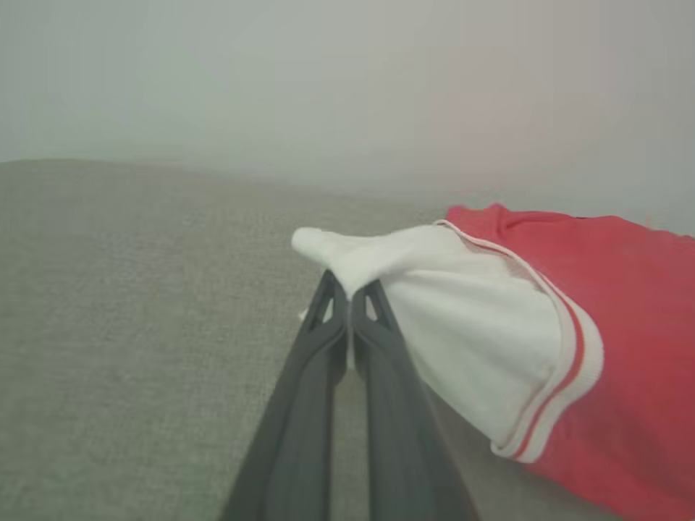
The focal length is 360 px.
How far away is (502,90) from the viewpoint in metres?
0.404

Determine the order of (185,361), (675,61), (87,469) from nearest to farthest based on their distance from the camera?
1. (87,469)
2. (185,361)
3. (675,61)

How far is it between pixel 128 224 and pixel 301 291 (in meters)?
0.143

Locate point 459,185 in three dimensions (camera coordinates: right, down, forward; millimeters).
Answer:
(159, -107, 493)

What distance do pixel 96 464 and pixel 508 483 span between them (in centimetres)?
18.1

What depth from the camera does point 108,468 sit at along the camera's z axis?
147 millimetres

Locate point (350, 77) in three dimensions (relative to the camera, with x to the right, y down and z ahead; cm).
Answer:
(0.3, -21.8, 41.1)

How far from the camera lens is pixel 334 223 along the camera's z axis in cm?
30.6

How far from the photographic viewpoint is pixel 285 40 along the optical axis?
0.391 m

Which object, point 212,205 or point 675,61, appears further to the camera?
point 675,61

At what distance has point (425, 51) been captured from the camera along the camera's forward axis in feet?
1.264

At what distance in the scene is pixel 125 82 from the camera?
439mm

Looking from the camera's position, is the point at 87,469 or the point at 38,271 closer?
the point at 87,469

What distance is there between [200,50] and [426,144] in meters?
0.296

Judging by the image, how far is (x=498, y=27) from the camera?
363 millimetres

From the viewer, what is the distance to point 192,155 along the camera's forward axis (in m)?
0.498

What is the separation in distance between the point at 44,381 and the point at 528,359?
0.697 ft

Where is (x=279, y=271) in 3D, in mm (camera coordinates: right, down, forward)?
(-47, 7, 248)

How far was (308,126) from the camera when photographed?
45.5 centimetres

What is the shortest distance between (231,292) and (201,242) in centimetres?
5.7

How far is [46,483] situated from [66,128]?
0.518 m

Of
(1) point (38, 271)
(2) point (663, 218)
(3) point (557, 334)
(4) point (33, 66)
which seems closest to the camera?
(3) point (557, 334)

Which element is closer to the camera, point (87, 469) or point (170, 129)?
point (87, 469)
